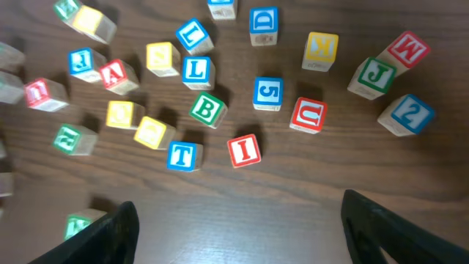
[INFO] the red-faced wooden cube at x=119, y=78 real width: 1.5 inches.
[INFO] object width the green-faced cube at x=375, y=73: 1.3 inches.
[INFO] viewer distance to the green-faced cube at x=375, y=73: 9.3 inches.
